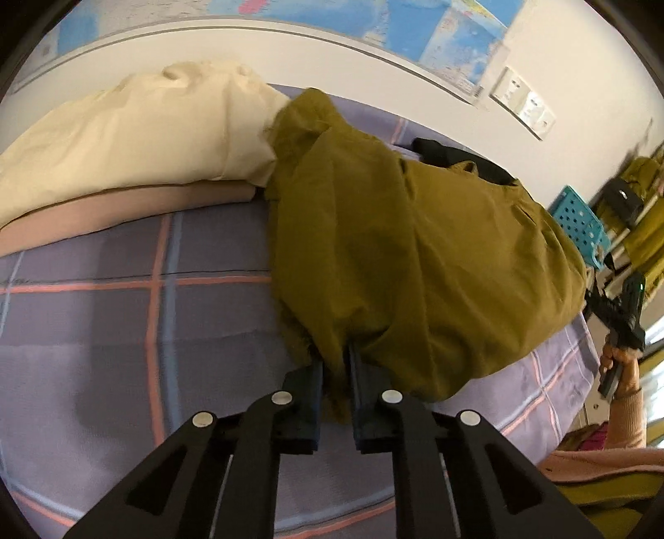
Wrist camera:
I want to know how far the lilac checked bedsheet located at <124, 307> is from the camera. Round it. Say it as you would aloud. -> twelve centimetres
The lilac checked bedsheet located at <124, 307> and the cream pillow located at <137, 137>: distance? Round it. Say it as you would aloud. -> twelve centimetres
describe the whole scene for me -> A black two-jaw gripper is over a bed with a purple-grey checked sheet, right at a bunched-up olive-green cloth. A cream pillow-like item lies to the left, and a white wall with a socket panel is behind. On the right there's a teal basket, more olive fabric and a hand holding a black device.
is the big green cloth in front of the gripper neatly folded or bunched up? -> bunched up
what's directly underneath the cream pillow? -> a pinkish-beige fabric item
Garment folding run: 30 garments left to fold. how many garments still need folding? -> 30 garments
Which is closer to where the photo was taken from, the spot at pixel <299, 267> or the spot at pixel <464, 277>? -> the spot at pixel <299, 267>
